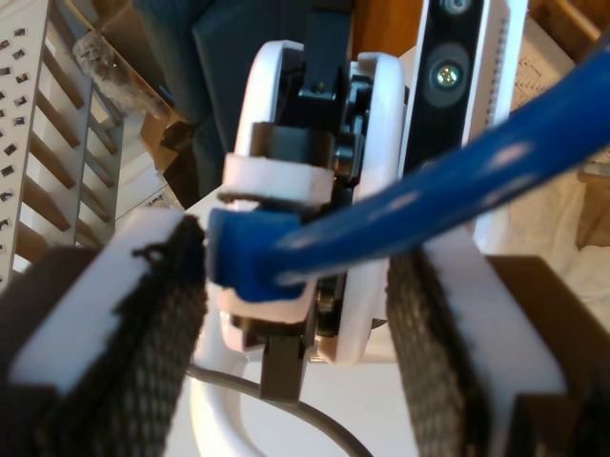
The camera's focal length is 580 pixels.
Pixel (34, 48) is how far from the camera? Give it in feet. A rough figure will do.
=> Approximately 11 feet
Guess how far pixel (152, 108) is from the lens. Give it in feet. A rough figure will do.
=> Approximately 12 feet
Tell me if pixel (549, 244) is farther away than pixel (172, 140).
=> No
